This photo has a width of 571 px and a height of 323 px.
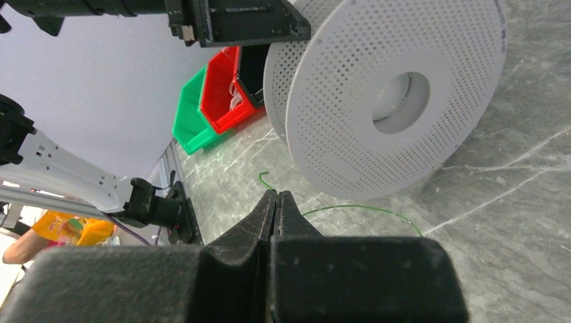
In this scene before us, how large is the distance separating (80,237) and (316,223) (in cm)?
93.1

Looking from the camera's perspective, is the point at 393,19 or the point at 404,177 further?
the point at 404,177

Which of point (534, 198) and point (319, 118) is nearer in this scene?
point (319, 118)

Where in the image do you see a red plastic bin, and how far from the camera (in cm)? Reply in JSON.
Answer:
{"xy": [225, 101], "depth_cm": 66.1}

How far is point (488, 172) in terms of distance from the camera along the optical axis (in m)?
0.27

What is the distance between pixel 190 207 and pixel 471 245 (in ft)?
1.80

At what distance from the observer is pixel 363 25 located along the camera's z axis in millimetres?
170

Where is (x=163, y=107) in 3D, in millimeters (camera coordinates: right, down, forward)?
(-356, -148, 813)

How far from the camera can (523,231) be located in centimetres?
23.8

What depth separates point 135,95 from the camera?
0.77 metres

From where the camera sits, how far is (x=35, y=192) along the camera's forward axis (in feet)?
2.36

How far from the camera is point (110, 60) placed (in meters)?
0.70

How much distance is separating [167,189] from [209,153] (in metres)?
0.18

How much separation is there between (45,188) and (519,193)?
613mm

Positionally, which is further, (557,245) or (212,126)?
(212,126)

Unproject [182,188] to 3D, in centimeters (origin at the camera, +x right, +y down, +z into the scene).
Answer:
(-26.5, 6.8, 71.1)

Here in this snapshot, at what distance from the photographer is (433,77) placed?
8.08 inches

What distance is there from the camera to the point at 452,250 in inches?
10.59
